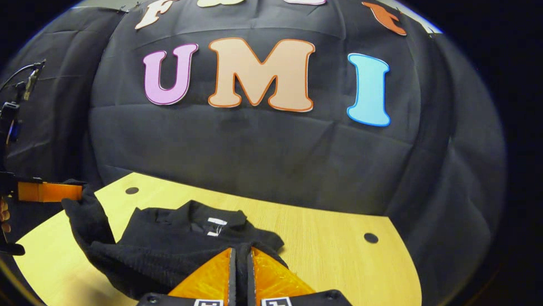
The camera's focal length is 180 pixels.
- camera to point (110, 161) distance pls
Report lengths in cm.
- 74.3 centimetres
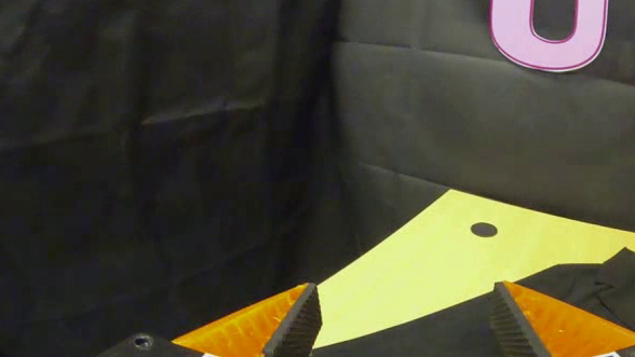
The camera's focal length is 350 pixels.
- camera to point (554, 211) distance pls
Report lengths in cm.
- 66.0 centimetres
